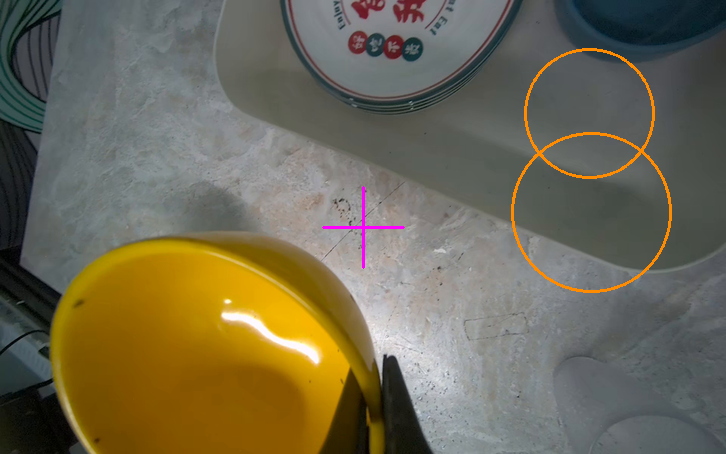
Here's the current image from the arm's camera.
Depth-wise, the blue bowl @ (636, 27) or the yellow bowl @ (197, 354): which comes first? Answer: The nearer one is the yellow bowl.
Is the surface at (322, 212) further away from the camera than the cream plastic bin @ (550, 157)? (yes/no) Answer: Yes
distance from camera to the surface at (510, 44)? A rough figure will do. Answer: That's 22 cm.
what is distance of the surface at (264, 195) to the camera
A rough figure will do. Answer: The camera is 29 cm from the surface at (264, 195).
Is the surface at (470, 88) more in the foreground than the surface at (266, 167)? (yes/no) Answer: Yes
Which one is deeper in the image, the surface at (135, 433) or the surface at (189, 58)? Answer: It's the surface at (189, 58).
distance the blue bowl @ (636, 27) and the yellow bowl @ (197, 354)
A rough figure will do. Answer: It's about 36 cm.
